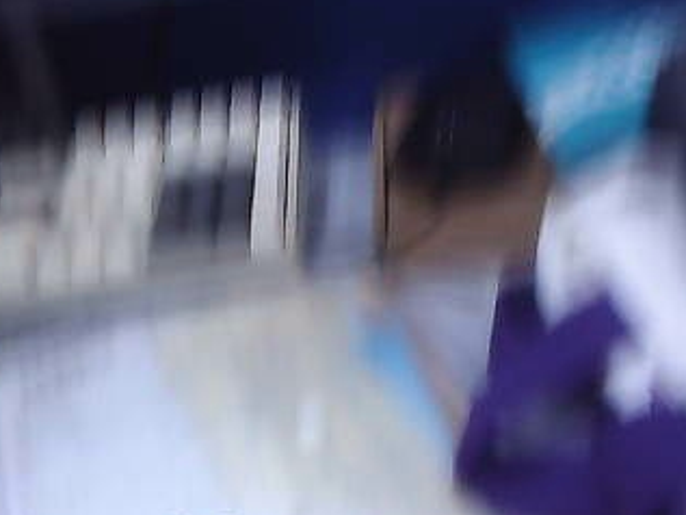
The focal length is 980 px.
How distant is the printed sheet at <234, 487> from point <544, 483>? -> Approximately 12.3 cm
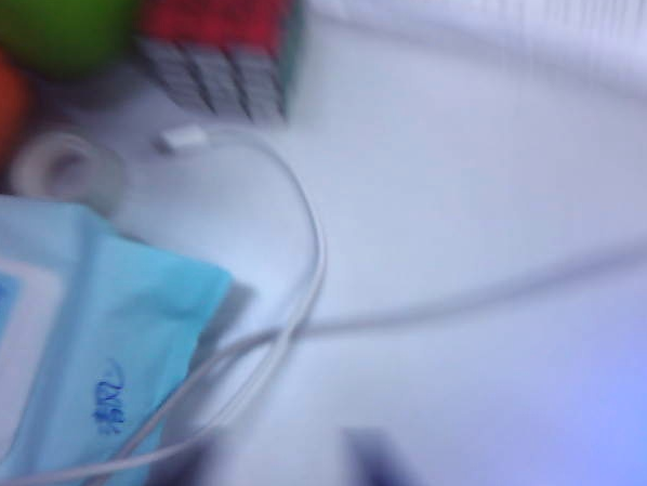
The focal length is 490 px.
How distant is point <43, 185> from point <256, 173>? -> Approximately 9.8 cm
